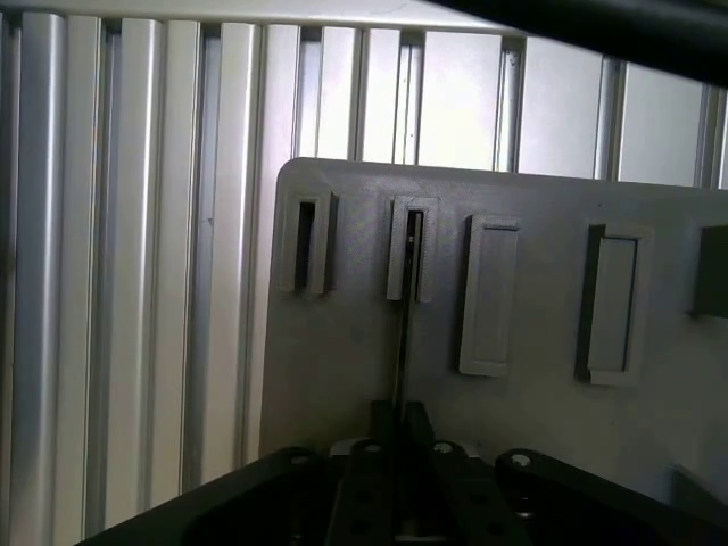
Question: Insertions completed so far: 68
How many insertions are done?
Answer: 68 insertions have been completed so far.

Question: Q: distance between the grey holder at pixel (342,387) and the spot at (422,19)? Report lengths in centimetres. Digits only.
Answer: 14.7

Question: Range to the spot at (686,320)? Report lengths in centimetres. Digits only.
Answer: 16.8

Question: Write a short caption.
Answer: A black gripper holds a thin strip at a slot on a grey panel.

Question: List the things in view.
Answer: Grey slotted panel, ridged metal surface, black gripper, thin strip, dark cable or tube

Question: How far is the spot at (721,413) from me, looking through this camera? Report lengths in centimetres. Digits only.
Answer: 16.9

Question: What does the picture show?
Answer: A black gripper holds a thin strip against a grey panel with raised rectangular slots, which rests on a ridged metal surface.

